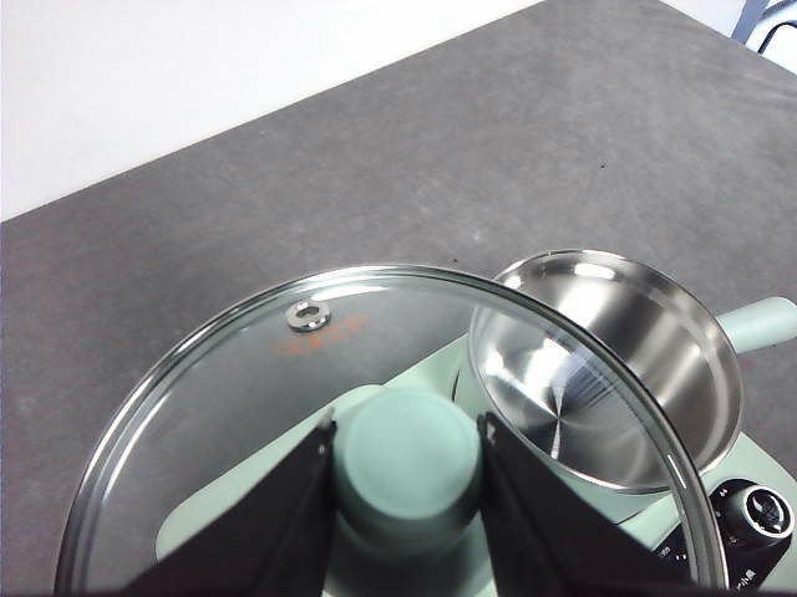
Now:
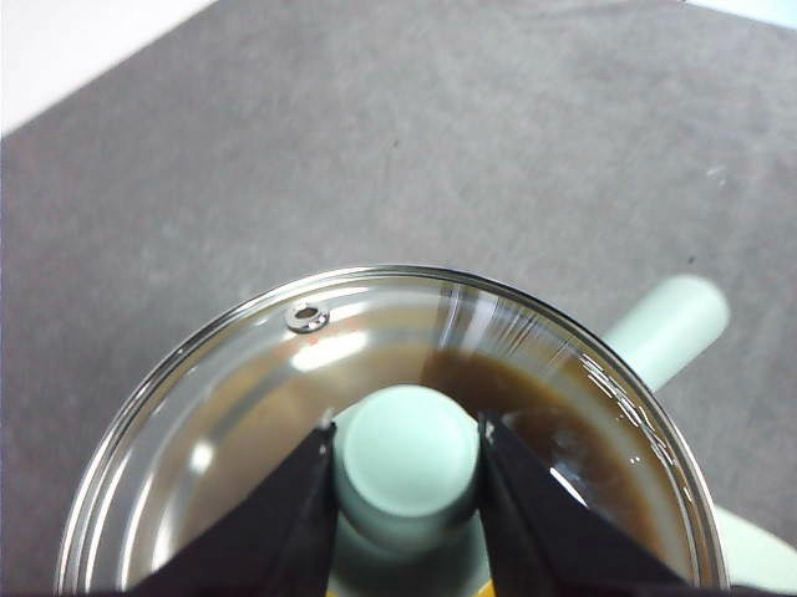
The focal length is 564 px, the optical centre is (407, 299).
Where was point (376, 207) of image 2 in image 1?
[577, 206]
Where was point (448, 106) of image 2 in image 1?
[650, 150]
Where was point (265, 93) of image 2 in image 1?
[516, 104]
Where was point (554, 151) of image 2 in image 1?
[722, 206]
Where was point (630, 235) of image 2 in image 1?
[759, 283]
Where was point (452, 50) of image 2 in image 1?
[665, 107]
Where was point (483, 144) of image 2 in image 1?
[668, 186]
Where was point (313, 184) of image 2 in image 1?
[536, 178]
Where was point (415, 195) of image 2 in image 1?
[607, 207]
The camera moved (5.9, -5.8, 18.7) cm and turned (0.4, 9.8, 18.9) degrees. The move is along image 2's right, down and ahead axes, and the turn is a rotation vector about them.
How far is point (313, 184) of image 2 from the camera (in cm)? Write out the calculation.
In image 1: (536, 178)
Lens distortion: small
With the camera's turn undone = (536, 178) rotated by (-0.4, -9.8, -18.9) degrees = (395, 165)
Parallax in x = 395 − 313 = 82 px
Pixels from centre = 395 − 407 = -12 px
Depth = (focal length × move right − pixels from centre × move ahead) ÷ parallax = (564 × 5.9 − (-12) × 18.7) ÷ 82 = (3327.6 − (-224.4)) ÷ 82 = 3552 ÷ 82 = 43.3 cm
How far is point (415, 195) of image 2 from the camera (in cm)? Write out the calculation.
In image 1: (607, 207)
Lens distortion: small
With the camera's turn undone = (607, 207) rotated by (-0.4, -9.8, -18.9) degrees = (467, 172)
Parallax in x = 467 − 415 = 52 px
Pixels from centre = 467 − 407 = 60 px
Depth = (focal length × move right − pixels from centre × move ahead) ÷ parallax = (564 × 5.9 − 60 × 18.7) ÷ 52 = (3327.6 − 1122) ÷ 52 = 2205.6 ÷ 52 = 42.4 cm
